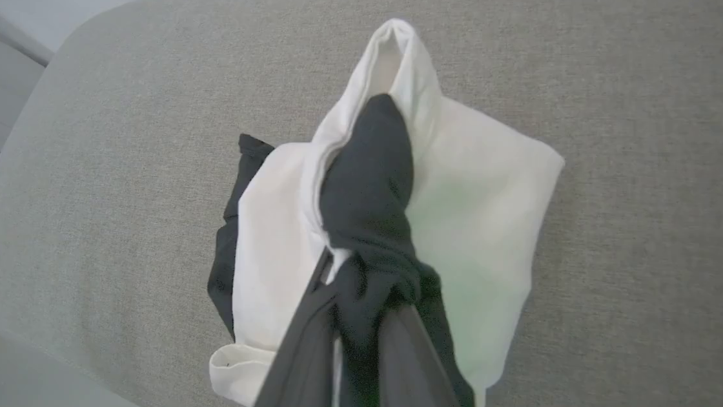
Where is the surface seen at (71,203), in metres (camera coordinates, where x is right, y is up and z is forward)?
(-0.291, 0.000, 0.307)

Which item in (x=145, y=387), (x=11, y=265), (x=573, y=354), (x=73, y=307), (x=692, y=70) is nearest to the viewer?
(x=573, y=354)

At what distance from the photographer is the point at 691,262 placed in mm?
154

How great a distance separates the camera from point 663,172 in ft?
0.552

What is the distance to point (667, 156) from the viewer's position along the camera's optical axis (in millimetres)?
170

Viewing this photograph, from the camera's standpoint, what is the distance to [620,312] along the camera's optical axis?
15.7 centimetres

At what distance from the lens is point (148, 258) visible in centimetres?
25.6

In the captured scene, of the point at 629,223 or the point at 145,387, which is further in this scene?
the point at 145,387

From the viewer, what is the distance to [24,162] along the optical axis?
0.371 meters

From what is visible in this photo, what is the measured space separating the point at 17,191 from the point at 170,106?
0.801 ft

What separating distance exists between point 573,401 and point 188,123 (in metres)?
0.337

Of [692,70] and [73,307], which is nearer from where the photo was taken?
[692,70]

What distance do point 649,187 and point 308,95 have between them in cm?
22.8

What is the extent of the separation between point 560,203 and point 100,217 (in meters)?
0.370

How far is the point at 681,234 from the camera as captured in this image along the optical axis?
0.518 ft

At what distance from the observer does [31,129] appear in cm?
39.7

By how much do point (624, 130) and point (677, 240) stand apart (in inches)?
2.58

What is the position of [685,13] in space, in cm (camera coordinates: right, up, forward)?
(21.3, 12.4, 19.7)

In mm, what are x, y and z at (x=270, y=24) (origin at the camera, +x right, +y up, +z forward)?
(-89, 175, 305)

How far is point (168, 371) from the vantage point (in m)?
0.235

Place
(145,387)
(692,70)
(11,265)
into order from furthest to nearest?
(11,265), (145,387), (692,70)

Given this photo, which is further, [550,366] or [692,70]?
[692,70]

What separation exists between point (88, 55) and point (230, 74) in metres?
0.308
